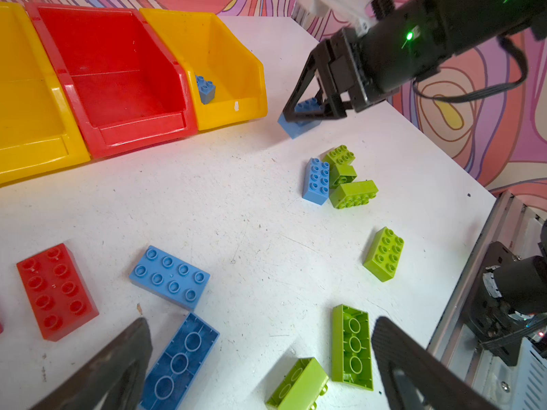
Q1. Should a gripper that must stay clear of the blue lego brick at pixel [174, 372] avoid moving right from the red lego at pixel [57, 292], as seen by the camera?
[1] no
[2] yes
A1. 2

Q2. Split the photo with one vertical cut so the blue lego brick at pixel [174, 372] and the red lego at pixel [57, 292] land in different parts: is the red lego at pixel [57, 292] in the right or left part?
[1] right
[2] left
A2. 2

